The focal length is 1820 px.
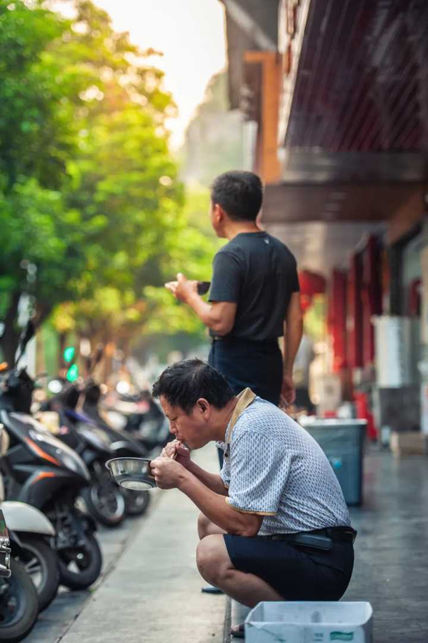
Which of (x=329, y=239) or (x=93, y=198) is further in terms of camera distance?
(x=93, y=198)

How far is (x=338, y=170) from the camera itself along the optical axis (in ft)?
74.3

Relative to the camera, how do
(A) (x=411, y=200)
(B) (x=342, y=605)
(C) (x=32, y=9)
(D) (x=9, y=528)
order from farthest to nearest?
(A) (x=411, y=200) > (C) (x=32, y=9) > (D) (x=9, y=528) > (B) (x=342, y=605)

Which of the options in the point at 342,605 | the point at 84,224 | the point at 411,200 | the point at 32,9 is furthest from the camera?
the point at 84,224

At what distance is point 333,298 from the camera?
45.9 metres

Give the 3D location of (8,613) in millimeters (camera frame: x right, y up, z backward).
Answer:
(-977, -1386, -8622)

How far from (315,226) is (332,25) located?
17.1 meters

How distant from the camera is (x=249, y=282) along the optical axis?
28.4 ft

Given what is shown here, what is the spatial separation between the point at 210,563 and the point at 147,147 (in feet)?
146

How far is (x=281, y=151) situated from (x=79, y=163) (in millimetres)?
23950

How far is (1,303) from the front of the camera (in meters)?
37.5

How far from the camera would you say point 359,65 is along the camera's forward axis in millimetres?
15959

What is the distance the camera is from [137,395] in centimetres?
2778

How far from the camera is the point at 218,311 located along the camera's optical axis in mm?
8399

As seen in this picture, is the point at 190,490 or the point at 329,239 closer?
the point at 190,490

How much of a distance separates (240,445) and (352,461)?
27.0ft

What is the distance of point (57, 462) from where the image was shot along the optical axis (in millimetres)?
10829

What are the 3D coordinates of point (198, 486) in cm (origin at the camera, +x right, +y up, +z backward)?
(-5, -56, -622)

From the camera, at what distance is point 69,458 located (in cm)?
1110

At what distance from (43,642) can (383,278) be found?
950 inches

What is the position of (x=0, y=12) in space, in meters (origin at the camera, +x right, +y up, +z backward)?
(-1.36, 1.97, -11.59)

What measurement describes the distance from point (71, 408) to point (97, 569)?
4.58m

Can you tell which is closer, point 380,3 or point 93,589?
point 93,589
